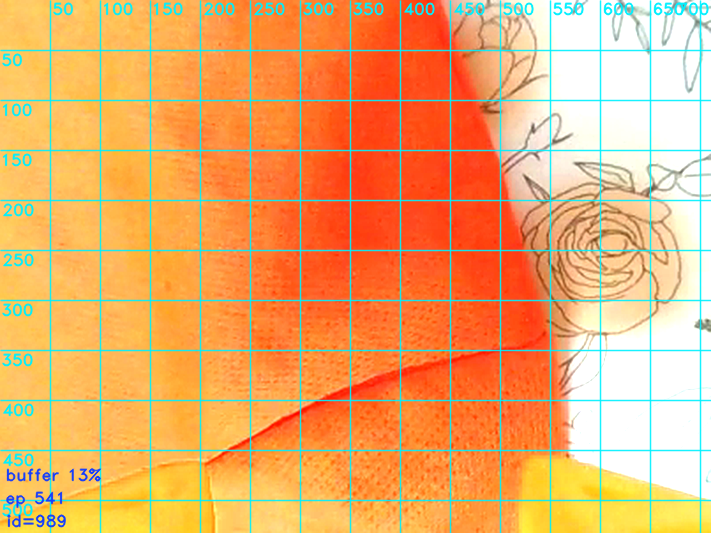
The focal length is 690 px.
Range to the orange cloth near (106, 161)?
Approximately 15.7 centimetres
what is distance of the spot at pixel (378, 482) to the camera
Approximately 12.7 centimetres
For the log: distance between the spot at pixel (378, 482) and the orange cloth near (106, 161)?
Approximately 9.3 centimetres
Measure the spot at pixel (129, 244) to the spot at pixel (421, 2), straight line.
Approximately 8.3 centimetres
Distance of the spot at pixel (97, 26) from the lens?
Approximately 15.4 centimetres
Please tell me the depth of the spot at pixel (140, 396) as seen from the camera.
Approximately 15.9 centimetres
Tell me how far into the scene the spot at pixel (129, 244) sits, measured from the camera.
Approximately 15.6 centimetres
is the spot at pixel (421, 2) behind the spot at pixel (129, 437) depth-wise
No
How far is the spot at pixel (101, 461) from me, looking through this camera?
Approximately 16.6 centimetres
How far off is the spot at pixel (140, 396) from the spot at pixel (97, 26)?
Approximately 8.5 centimetres
